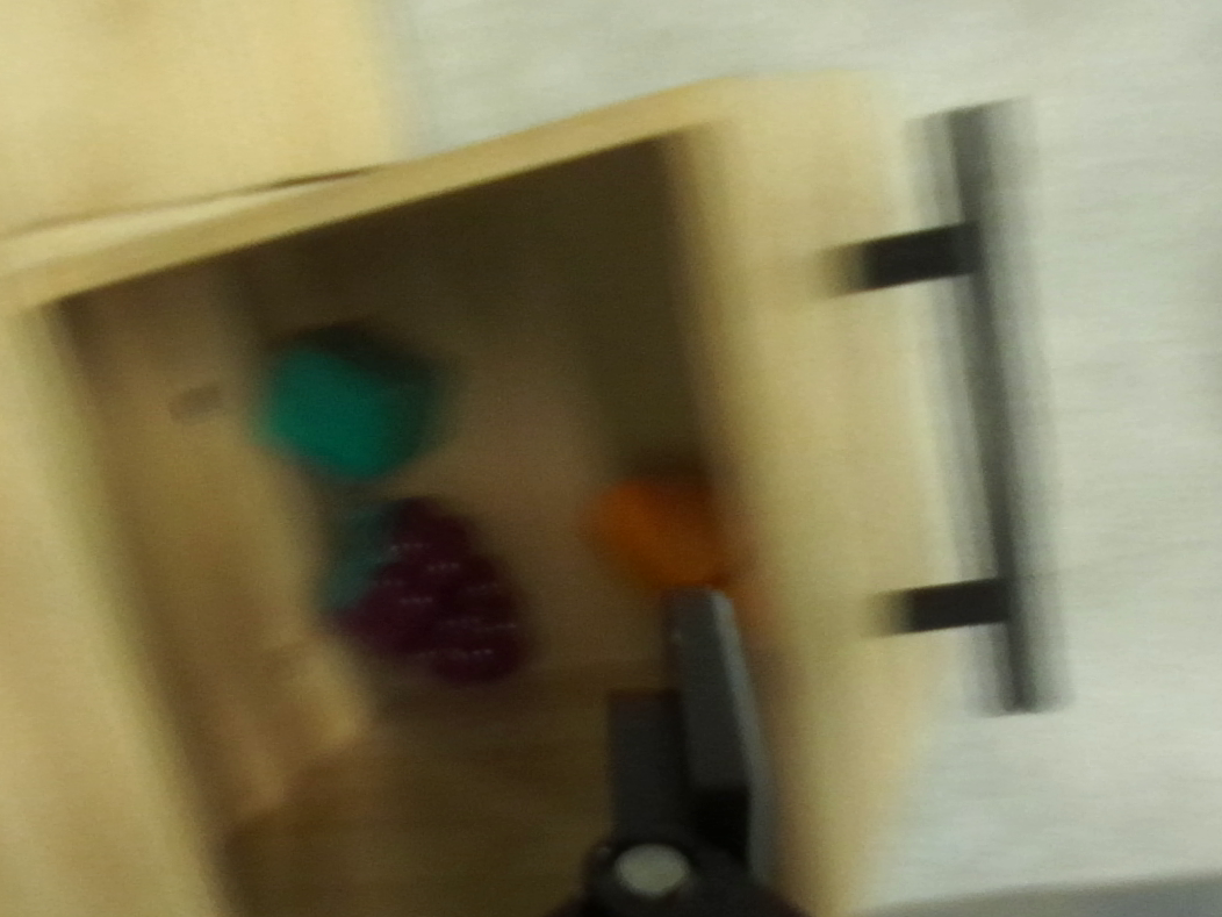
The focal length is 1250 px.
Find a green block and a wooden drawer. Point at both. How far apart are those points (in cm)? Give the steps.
Green block: at (347, 402), depth ≈ 34.6 cm
Wooden drawer: at (819, 439), depth ≈ 21.9 cm
Gap across the image ≈ 11.4 cm
Depth gap = 34.6 - 21.9 = 12.7 cm
Distance = √(gap across the image² + depth gap²) = √(11.4² + 12.7²) = 17.1 cm
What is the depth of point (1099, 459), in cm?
33.1
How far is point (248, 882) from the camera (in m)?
0.31
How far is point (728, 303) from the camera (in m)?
0.20
